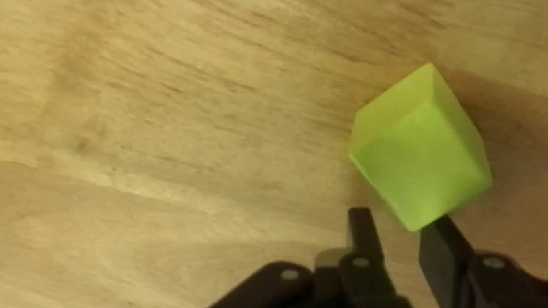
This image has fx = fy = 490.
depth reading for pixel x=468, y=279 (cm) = 12.1
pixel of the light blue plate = Not in this picture.
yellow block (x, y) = x=422, y=162
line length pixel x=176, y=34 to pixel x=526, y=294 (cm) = 12.0
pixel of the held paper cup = No held paper cup in this image.
